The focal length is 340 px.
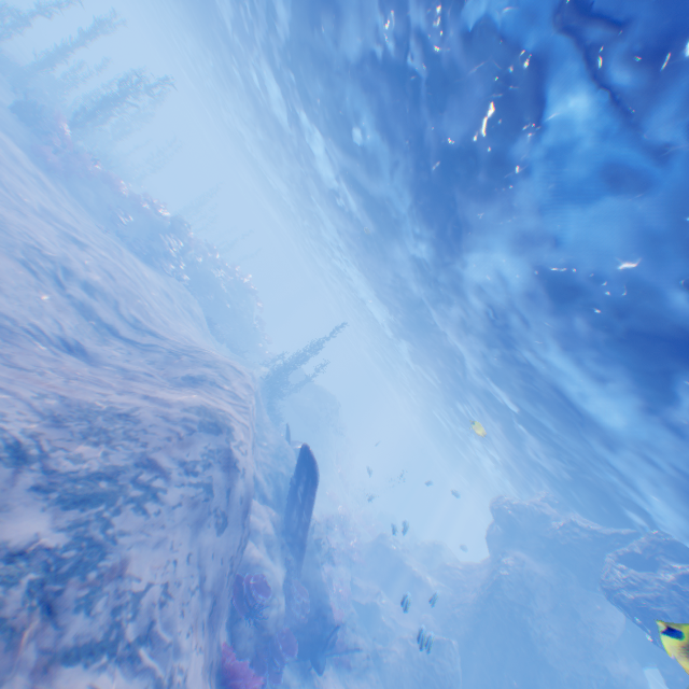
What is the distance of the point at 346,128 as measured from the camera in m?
15.2

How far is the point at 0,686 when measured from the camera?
329 centimetres

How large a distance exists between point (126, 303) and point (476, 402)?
20554 mm

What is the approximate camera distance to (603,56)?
5695mm

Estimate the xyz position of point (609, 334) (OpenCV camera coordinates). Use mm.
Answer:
(7131, -275, 9258)

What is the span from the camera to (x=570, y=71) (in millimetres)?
6254

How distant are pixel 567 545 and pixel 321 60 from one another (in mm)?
24335

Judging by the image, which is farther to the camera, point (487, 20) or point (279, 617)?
point (279, 617)

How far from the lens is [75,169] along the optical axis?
18.8 meters

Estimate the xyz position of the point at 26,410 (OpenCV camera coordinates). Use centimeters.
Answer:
(-529, 110, 573)

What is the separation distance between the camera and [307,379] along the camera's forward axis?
27.1 m

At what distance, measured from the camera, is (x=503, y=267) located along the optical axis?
37.8 feet

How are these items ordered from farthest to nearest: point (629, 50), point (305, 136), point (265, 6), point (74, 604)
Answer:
point (305, 136), point (265, 6), point (629, 50), point (74, 604)

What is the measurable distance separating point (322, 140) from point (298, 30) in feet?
16.7

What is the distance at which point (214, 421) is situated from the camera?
7.82m

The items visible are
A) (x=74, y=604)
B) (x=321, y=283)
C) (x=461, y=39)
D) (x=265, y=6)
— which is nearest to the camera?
(x=74, y=604)

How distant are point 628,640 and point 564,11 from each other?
24047 millimetres

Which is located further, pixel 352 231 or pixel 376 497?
pixel 376 497

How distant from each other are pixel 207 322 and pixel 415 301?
14344mm

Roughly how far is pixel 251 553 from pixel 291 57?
20013 millimetres

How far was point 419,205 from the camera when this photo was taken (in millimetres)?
13781

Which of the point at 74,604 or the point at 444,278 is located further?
the point at 444,278

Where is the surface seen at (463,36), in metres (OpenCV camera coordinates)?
(2.64, -6.84, 7.64)
